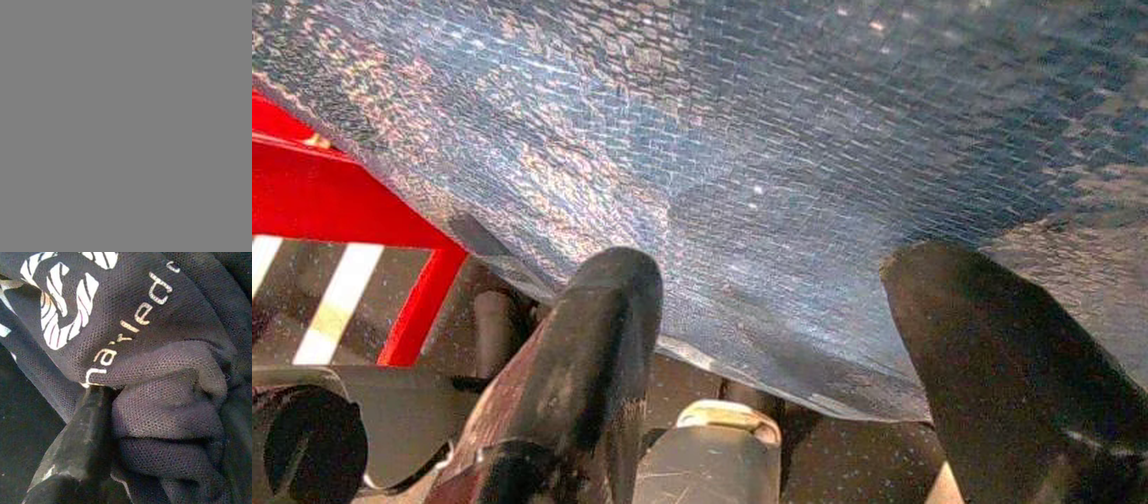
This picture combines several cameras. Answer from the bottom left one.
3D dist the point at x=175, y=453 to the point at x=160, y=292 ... 0.049 m
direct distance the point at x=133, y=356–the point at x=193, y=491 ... 0.046 m
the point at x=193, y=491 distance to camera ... 0.072 m
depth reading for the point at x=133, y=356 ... 0.077 m
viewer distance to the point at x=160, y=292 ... 0.069 m
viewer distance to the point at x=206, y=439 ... 0.074 m
